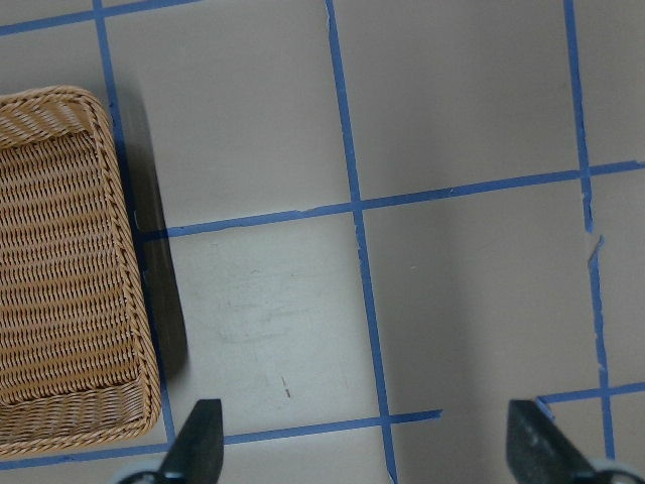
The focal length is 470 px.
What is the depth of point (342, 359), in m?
0.510
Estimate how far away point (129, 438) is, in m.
0.455
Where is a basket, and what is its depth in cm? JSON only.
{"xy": [61, 253], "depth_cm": 49.5}
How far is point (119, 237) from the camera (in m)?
0.447
